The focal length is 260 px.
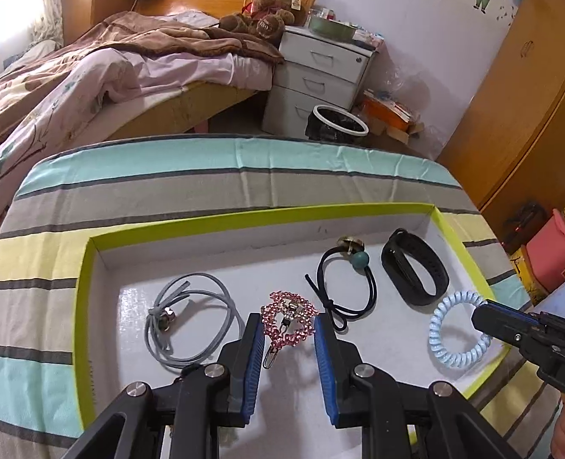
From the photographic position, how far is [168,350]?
4.75 inches

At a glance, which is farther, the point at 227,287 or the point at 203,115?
the point at 203,115

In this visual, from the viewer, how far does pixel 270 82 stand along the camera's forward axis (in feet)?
3.450

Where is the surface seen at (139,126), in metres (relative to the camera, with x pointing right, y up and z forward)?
(-0.376, 0.278, 0.577)

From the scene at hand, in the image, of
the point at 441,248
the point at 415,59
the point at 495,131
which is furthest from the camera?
the point at 415,59

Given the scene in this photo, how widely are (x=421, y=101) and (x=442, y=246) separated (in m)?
1.449

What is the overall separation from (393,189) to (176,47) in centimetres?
81.8

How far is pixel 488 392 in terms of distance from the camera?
13.3 centimetres

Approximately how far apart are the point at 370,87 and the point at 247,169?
1381 millimetres

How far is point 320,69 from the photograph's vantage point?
0.978 m

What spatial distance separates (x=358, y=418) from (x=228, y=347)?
5.6 cm

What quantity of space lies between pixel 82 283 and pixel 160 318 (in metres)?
0.049

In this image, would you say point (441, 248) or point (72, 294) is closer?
point (72, 294)

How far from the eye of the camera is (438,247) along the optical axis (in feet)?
0.702

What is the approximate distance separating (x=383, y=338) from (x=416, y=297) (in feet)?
0.142

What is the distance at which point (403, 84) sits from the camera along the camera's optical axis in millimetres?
1215

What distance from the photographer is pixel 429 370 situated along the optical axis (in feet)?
0.462

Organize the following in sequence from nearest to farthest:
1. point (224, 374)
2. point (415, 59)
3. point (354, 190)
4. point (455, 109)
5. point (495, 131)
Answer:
point (224, 374), point (354, 190), point (495, 131), point (415, 59), point (455, 109)

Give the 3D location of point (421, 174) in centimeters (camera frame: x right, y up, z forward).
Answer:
(19.0, 7.9, 31.6)

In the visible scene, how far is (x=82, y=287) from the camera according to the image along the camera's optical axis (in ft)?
0.343

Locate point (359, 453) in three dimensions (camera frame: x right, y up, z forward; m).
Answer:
(0.042, -0.123, 0.099)

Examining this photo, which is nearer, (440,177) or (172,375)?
(172,375)

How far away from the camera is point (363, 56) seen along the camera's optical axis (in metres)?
0.867
